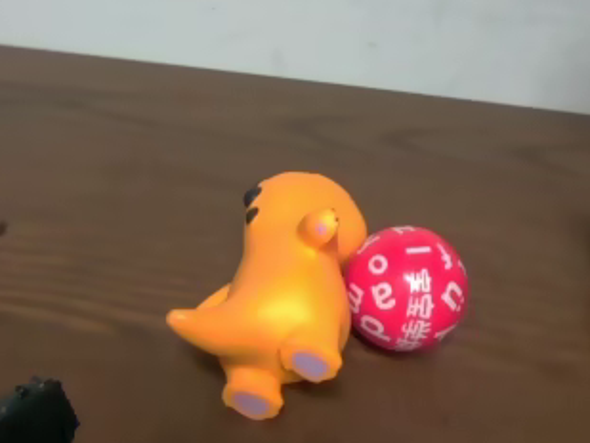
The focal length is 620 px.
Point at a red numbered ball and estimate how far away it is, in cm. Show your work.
Location: (407, 277)
Edges: (396, 227), (418, 347)
Apparent span = √((418 - 396)² + (347 - 227)²) = 122 px
Real span ≈ 5.9 cm
Depth = focal length · real span / apparent span = 620 · 5.9 / 122 = 30.0 cm
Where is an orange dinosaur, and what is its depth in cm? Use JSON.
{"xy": [270, 323], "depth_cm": 25.3}
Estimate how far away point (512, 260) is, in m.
0.406
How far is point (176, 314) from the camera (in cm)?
24.7
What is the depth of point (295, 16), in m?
0.578
